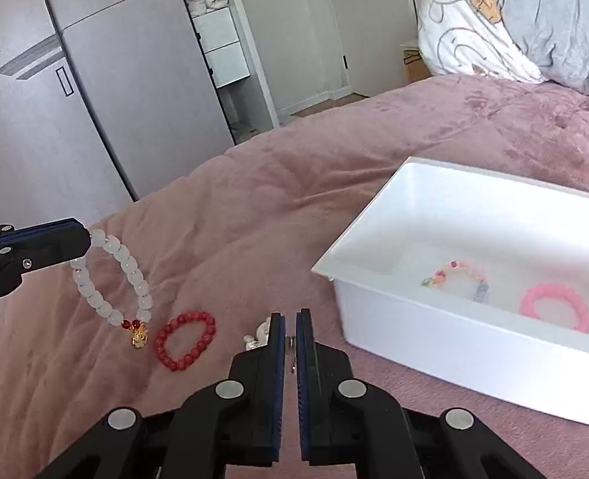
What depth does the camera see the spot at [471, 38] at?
0.65 m.
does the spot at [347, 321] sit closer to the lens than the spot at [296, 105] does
Yes.
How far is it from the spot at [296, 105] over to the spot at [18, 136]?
The distance is about 1.89 m.
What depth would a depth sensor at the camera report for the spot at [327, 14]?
Approximately 2.10 m.
